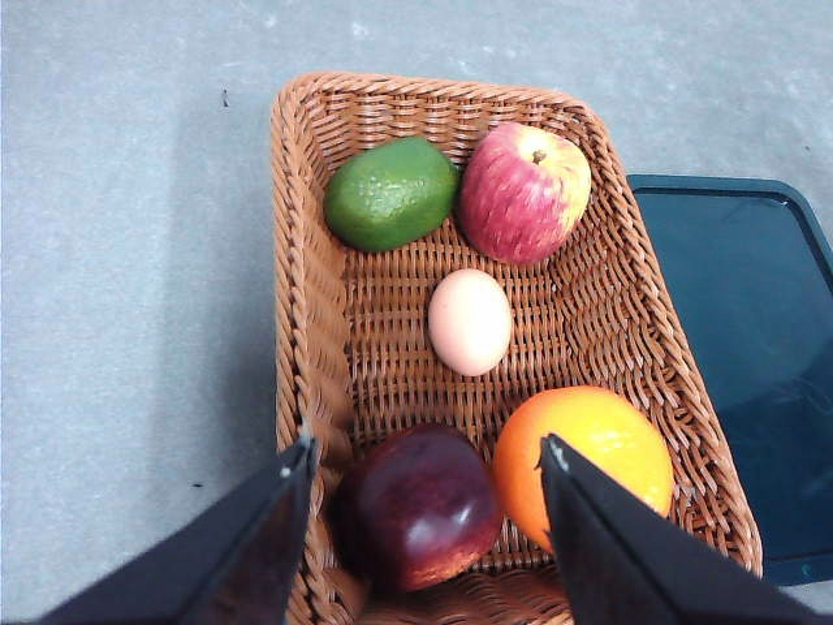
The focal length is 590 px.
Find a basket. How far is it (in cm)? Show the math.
Position in the image: (359, 370)
Edge pixels: (277, 350), (686, 343)
Span in pixels = sqrt((686 - 277)^2 + (350 - 343)^2) = 409 px
True span: about 19.7 cm
Distance = focal length * true span / span in pixels = 590 * 19.7 / 409 = 28.4 cm
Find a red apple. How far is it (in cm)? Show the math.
Position in the image: (525, 194)
Edge pixels: (501, 261), (544, 131)
Span in pixels = sqrt((544 - 501)^2 + (261 - 131)^2) = 137 px
True span: about 7.5 cm
Distance = focal length * true span / span in pixels = 590 * 7.5 / 137 = 32.3 cm
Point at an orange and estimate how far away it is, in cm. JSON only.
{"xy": [591, 417], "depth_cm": 25.7}
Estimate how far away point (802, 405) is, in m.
0.37
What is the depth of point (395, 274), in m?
0.34
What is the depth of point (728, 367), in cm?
36.9
